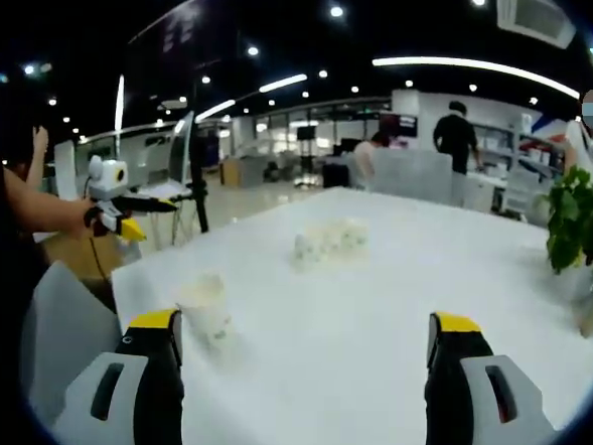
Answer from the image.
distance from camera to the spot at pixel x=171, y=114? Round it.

About 515 cm

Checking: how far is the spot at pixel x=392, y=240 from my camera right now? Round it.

About 57 cm

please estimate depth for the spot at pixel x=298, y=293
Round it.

About 38 cm

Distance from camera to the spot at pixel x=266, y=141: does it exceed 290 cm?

Yes

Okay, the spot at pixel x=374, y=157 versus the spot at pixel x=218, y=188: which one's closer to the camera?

The spot at pixel x=374, y=157

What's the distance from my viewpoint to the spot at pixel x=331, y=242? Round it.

About 47 cm

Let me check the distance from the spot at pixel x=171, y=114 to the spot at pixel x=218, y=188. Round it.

About 297 cm

